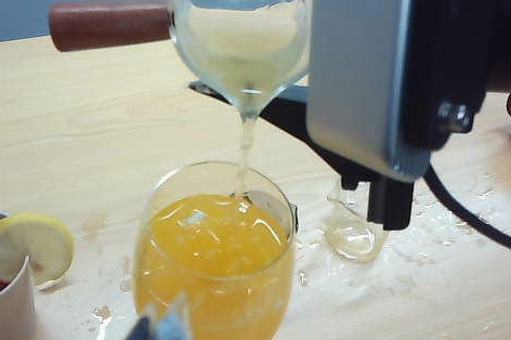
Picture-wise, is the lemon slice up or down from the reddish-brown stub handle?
Down
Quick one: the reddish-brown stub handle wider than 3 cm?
No
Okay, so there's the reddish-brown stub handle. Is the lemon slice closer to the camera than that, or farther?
Farther
